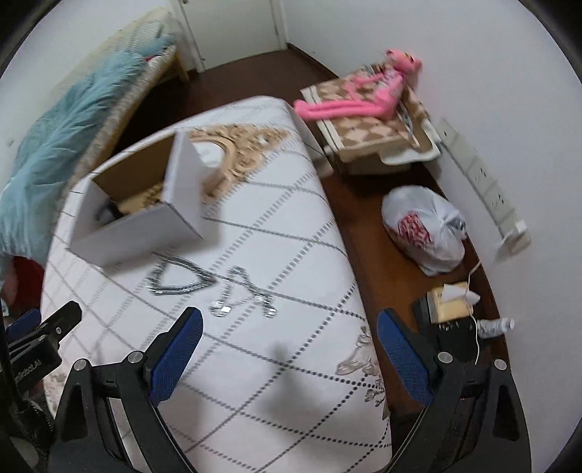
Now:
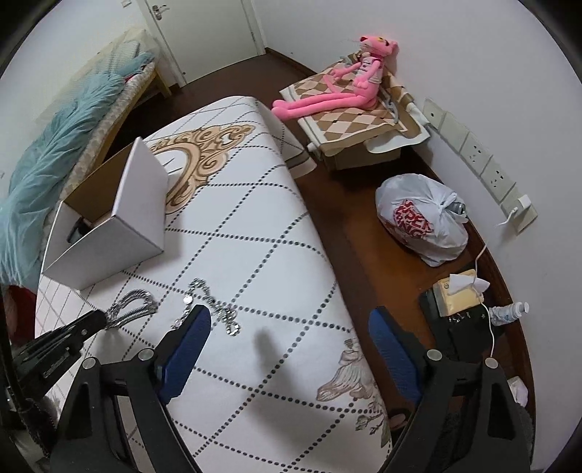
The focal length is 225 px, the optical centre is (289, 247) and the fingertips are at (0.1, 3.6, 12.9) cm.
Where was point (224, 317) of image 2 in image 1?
[262, 301]
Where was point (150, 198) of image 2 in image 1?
[193, 188]
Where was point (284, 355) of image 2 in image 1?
[312, 336]
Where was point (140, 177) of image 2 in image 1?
[187, 169]
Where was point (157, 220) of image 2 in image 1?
[197, 209]
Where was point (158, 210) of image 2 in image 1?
[198, 200]
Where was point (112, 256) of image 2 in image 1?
[149, 239]
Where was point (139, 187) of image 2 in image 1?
[186, 178]
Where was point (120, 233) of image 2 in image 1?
[165, 219]
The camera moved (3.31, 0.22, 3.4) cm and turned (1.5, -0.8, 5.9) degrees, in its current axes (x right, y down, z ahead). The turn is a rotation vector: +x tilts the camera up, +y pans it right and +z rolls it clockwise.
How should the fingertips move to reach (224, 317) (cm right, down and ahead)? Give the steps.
Same point in image 1: (262, 301)
Lens distortion: too large to triangulate
Depth ≈ 16.1 cm
Right of the camera ≈ -4.9 cm
Down from the camera ≈ 5.4 cm
From the fingertips = (right, down, depth) − fingertips = (-4.9, 5.4, 16.1) − (0.1, 3.6, 12.9) = (-5.0, 1.8, 3.2) cm
Between the fingers? no
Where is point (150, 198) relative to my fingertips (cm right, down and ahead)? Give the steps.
Same point in image 1: (193, 188)
Lens distortion: too large to triangulate
Depth ≈ 19.7 cm
Right of the camera ≈ -14.4 cm
Down from the camera ≈ -5.1 cm
From the fingertips = (right, down, depth) − fingertips = (-14.4, -5.1, 19.7) − (0.1, 3.6, 12.9) = (-14.5, -8.7, 6.8) cm
Between the fingers? no
